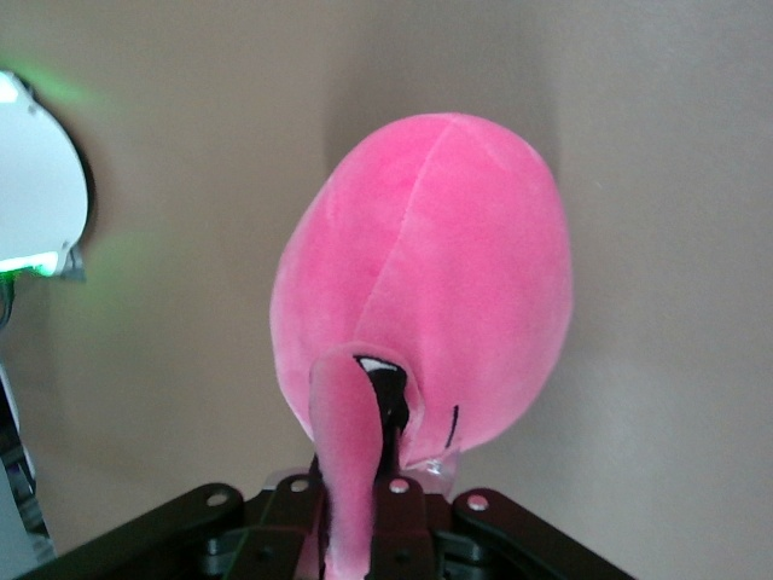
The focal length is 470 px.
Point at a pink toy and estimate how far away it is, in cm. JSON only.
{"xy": [425, 266], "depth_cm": 18.3}
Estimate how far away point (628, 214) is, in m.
0.262
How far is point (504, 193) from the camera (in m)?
0.204
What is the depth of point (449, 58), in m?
0.270
